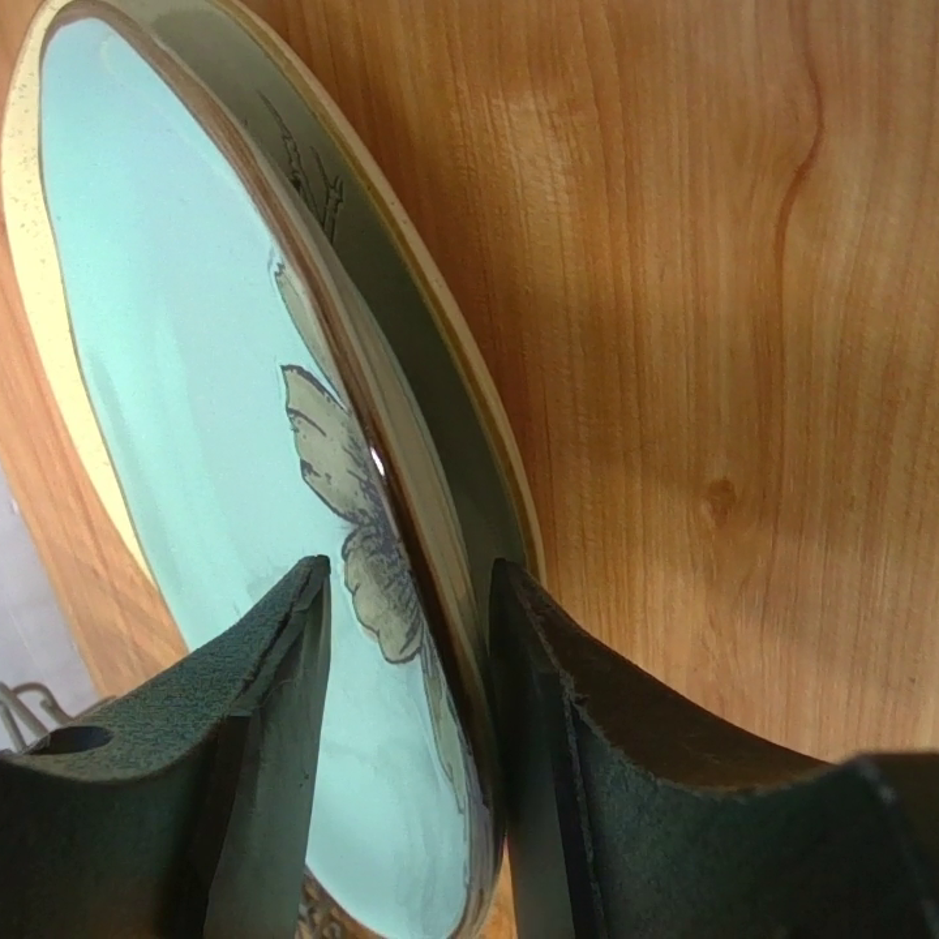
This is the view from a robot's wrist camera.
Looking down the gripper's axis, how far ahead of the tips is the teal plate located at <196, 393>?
7.1 cm
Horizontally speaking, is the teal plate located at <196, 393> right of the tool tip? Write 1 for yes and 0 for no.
0
